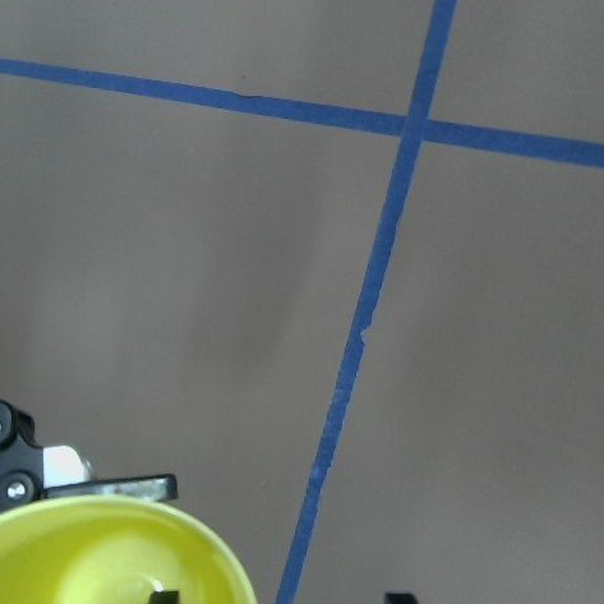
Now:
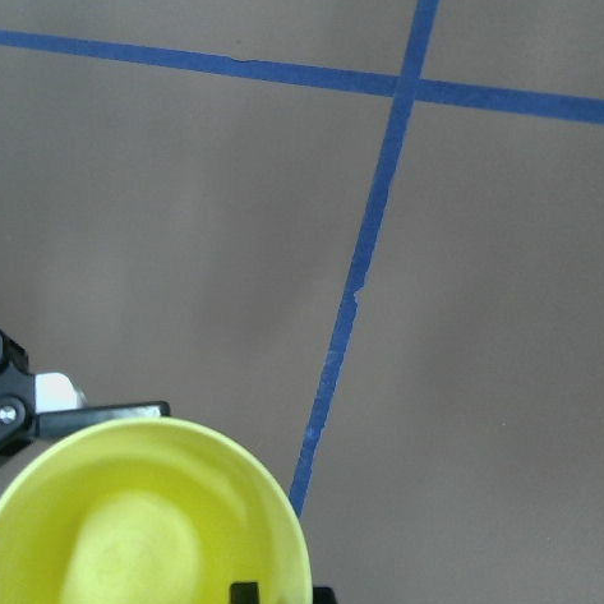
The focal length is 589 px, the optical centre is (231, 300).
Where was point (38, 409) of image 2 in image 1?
[47, 483]
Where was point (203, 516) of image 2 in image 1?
[218, 586]
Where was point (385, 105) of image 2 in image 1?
[392, 145]
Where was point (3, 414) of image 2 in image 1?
[12, 491]
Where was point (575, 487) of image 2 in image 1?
[586, 533]
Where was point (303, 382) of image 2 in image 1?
[308, 421]
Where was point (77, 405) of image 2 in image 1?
[84, 477]
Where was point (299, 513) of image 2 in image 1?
[304, 553]
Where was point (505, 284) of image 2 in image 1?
[514, 326]
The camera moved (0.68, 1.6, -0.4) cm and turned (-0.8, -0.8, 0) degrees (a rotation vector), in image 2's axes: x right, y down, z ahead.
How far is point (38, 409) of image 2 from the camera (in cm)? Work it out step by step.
Same point in image 1: (47, 483)
Lens distortion: small
With the camera's turn undone = (47, 483) rotated by (0.8, 0.8, 0) degrees = (57, 473)
Parallax in y = 473 − 409 = 64 px
Pixels from centre = 473 − 300 = 173 px
Depth = (focal length × move down − pixels from centre × move ahead) / parallax = (589 × 1.6 − 173 × (-0.4)) / 64 = (942.4 − (-69.2)) / 64 = 1011.6 / 64 = 15.8 cm
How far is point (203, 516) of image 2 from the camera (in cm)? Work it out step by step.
Same point in image 1: (218, 586)
Lens distortion: small
With the camera's turn undone = (218, 586) rotated by (0.8, 0.8, 0) degrees = (226, 576)
Parallax in y = 576 − 516 = 60 px
Pixels from centre = 576 − 300 = 276 px
Depth = (focal length × move down − pixels from centre × move ahead) / parallax = (589 × 1.6 − 276 × (-0.4)) / 60 = (942.4 − (-110.4)) / 60 = 1052.8 / 60 = 17.5 cm
